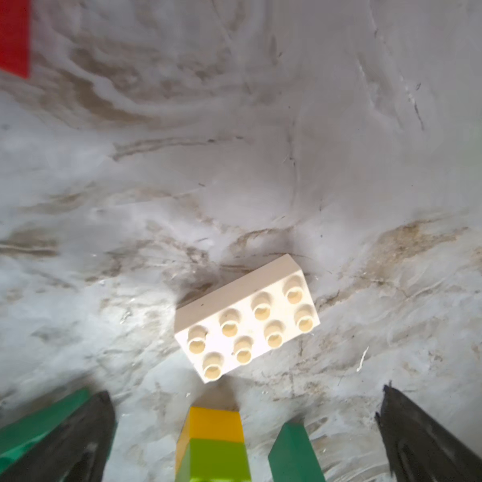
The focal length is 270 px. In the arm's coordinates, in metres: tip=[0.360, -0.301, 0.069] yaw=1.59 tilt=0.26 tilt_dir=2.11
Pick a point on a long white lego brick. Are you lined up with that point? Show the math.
Long white lego brick: at (241, 322)
Spot straight below the gripper: (230, 342)
Gap right in the image ~ 0.005 m
Gap up in the image ~ 0.008 m
Image right, in the arm's axes = (cos(yaw), sin(yaw)) = (cos(1.59), sin(1.59)) = (-0.019, 1.000)
Image up, in the arm's axes = (-sin(yaw), cos(yaw)) = (-1.000, -0.019)
Move = gap right * image right + gap up * image up = 0.005 * (-0.019, 1.000) + 0.008 * (-1.000, -0.019) = (-0.008, 0.005) m
New position = tip + move = (0.360, -0.301) + (-0.008, 0.005) = (0.352, -0.296) m
Distance to move = sqrt((-0.008)**2 + 0.005**2) = 0.009 m
Lined up (within 0.02 m)? 0.009 < 0.02, so yes
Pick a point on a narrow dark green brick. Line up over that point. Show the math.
Narrow dark green brick: at (295, 466)
Spot straight below the gripper: (230, 342)
Gap right in the image ~ 0.036 m
Gap up in the image ~ -0.086 m
Image right, in the arm's axes = (cos(yaw), sin(yaw)) = (cos(1.59), sin(1.59)) = (-0.019, 1.000)
Image up, in the arm's axes = (-sin(yaw), cos(yaw)) = (-1.000, -0.019)
Move = gap right * image right + gap up * image up = 0.036 * (-0.019, 1.000) + (-0.086) * (-1.000, -0.019) = (0.085, 0.038) m
New position = tip + move = (0.360, -0.301) + (0.085, 0.038) = (0.445, -0.263) m
Distance to move = sqrt(0.085**2 + 0.038**2) = 0.093 m
Already lined up (within 0.02 m)? 0.093 >= 0.02, so no
